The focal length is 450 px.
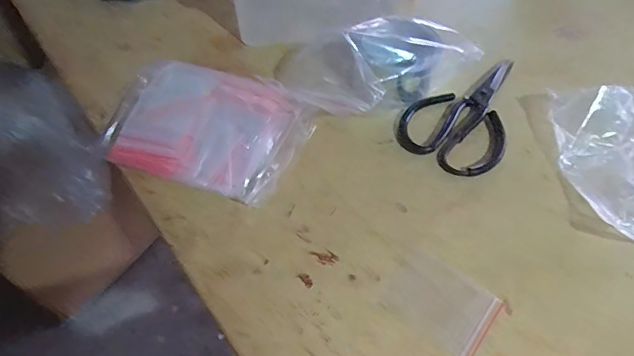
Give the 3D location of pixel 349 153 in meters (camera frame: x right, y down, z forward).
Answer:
(0.032, -0.025, 0.446)

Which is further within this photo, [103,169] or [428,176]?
[103,169]

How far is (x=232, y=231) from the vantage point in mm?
404

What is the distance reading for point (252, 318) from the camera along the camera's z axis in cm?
35.3

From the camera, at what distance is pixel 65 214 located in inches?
29.62

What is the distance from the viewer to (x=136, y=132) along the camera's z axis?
43.3 centimetres

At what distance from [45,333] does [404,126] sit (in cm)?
93.8

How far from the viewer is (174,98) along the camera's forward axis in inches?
17.23

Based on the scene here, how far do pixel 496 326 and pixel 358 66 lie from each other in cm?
25.9

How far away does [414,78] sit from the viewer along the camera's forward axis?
458 millimetres

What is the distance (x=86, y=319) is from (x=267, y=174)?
866 mm

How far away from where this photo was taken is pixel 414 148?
1.484 ft

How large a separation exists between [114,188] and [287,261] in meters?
0.598

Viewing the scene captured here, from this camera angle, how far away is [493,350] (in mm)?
342

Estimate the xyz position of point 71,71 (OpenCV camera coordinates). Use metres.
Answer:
(-0.347, -0.151, 0.638)

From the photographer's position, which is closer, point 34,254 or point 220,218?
point 220,218

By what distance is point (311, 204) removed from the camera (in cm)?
41.8

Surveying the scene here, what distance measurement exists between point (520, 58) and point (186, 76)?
1.254 feet

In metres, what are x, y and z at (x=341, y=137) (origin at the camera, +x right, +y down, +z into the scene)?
(0.025, -0.042, 0.457)

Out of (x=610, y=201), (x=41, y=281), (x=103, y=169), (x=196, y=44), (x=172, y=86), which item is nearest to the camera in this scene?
(x=610, y=201)

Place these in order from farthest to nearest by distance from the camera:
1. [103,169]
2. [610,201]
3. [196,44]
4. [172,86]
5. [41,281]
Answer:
[41,281] > [103,169] > [196,44] > [172,86] > [610,201]

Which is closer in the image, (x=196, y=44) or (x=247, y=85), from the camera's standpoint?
(x=247, y=85)

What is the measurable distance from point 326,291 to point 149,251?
0.918 m
